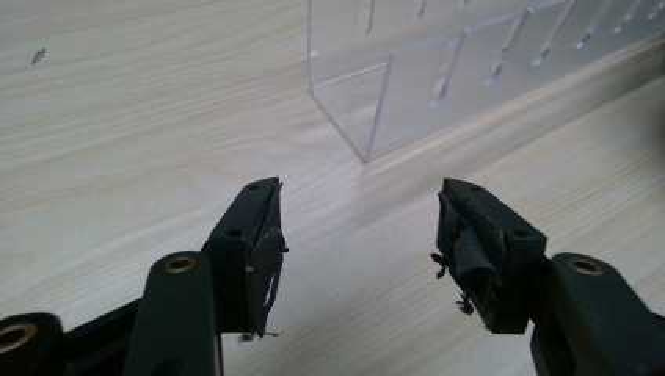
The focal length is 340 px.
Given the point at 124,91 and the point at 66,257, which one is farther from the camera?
the point at 124,91

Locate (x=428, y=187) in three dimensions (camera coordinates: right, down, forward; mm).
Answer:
(51, -1, 182)

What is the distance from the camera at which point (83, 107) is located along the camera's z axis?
19.8cm

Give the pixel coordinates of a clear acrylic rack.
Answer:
(438, 86)

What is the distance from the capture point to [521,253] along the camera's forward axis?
2.76 inches

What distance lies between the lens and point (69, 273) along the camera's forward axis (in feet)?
0.477

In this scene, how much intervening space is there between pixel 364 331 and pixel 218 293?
84mm

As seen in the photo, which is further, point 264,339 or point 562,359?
point 264,339

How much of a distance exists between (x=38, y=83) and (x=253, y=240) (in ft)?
0.728

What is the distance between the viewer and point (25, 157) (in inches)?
6.96

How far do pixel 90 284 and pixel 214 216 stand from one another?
0.187ft

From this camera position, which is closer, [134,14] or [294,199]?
[294,199]

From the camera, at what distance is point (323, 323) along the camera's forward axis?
5.55 inches

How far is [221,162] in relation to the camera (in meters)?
0.182

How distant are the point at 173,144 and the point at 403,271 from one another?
5.47 inches

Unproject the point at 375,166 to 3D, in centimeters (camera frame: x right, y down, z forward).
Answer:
(2.4, -1.2, 18.7)

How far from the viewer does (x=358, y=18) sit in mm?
192

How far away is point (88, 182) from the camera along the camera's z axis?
0.170 metres
